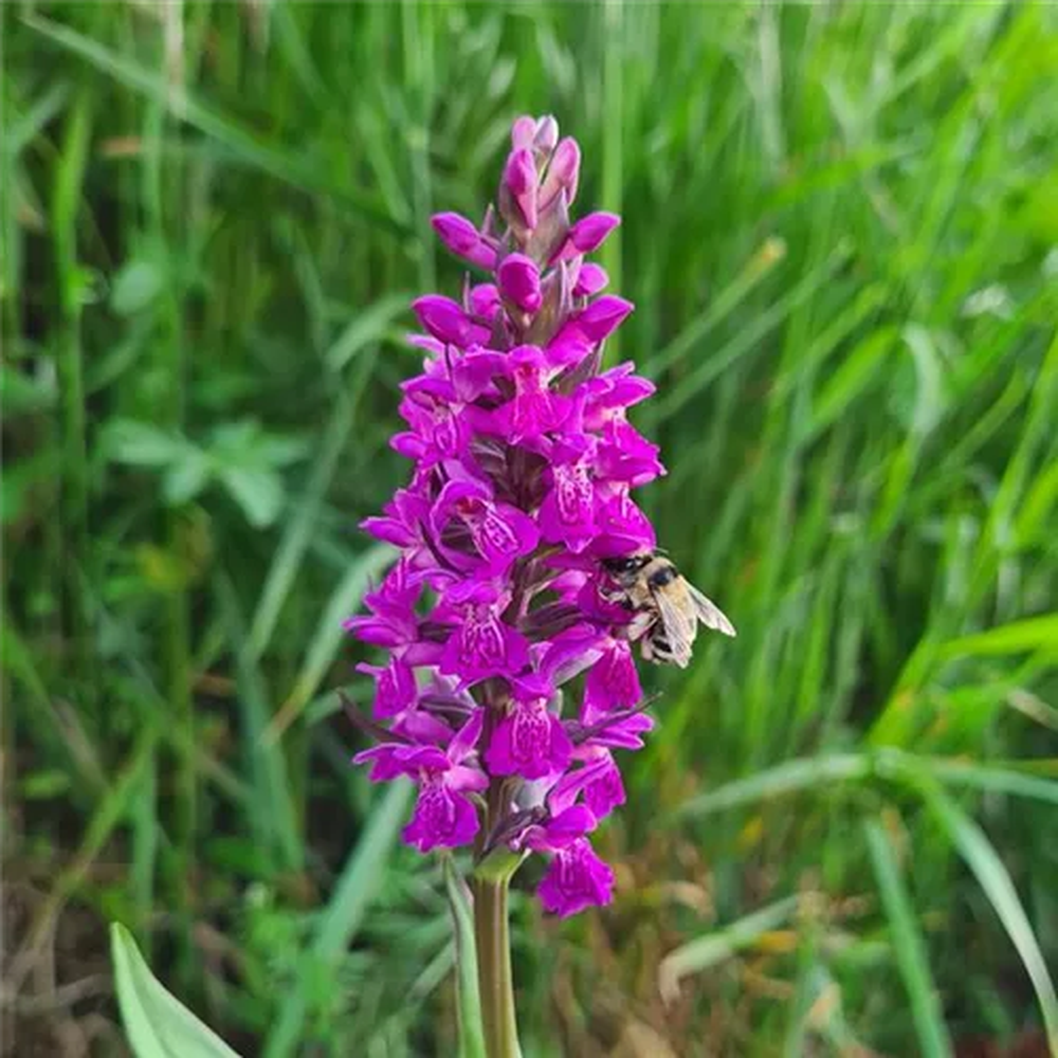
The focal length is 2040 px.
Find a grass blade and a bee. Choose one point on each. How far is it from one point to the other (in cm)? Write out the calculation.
Grass blade: at (216, 123), depth ≈ 38.6 cm
Bee: at (663, 606), depth ≈ 25.8 cm
Offset in the image plane ≈ 11.5 cm
Depth offset = 38.6 - 25.8 = 12.8 cm
Straight-line distance = sqrt(offset in the image plane^2 + depth offset^2) = sqrt(11.5^2 + 12.8^2) = 17.2 cm
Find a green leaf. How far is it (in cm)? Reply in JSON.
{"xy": [720, 944], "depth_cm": 37.5}
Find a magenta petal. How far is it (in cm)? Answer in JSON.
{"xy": [530, 743], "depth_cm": 25.2}
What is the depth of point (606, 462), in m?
0.257
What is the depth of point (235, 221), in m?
0.430
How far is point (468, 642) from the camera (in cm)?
25.1
